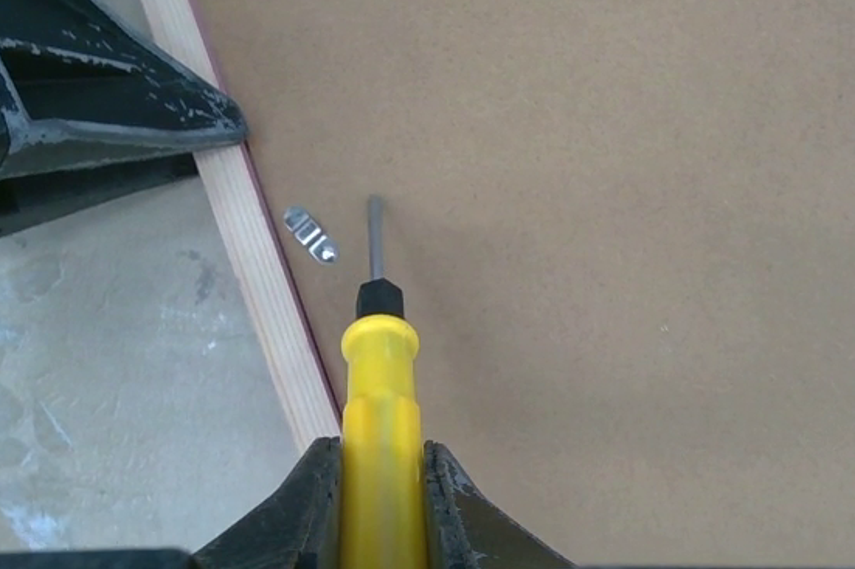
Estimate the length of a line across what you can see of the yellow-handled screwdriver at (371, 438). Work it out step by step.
Real size ≈ 1.5 cm
Opposite edges: (343, 438), (421, 438)
Size in the image = 421 - 343 = 78 px
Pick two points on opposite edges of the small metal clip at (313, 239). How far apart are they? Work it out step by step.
Real size ≈ 2.3 cm
Opposite edges: (288, 208), (332, 261)
Size in the image = sqrt((332 - 288)^2 + (261 - 208)^2) = 69 px
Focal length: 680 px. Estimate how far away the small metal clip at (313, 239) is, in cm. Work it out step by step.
Depth = focal length * real size / size in the image = 680 * 2.3 / 69 = 22.7 cm
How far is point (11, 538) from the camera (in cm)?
24.1
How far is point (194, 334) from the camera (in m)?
0.24
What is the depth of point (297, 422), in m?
0.22
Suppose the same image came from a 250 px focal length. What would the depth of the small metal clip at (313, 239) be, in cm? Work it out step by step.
Depth = focal length * real size / size in the image = 250 * 2.3 / 69 = 8.3 cm
